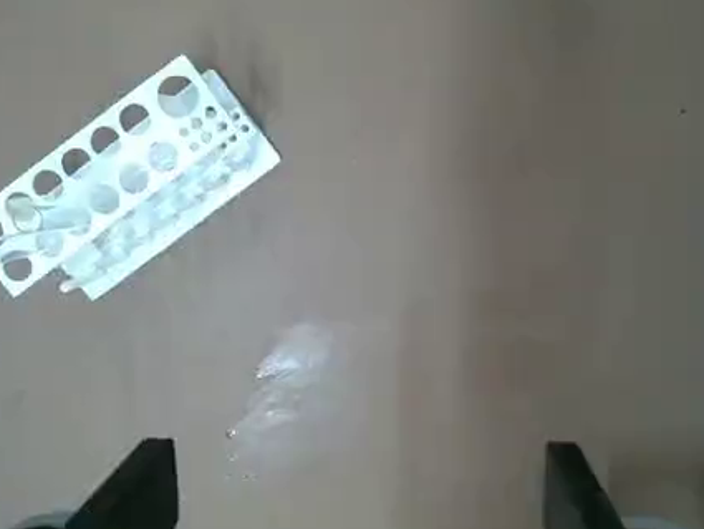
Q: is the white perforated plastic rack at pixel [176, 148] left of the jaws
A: Yep.
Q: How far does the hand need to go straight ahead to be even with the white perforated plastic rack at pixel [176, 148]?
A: The fingertips would draw level with the white perforated plastic rack at pixel [176, 148] after a forward move of 0.335 m.
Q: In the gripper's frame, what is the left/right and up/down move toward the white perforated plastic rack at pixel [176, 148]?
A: The in-plane displacement from the gripper axis to the white perforated plastic rack at pixel [176, 148] amounts to 0.164 m left and 0.081 m up.
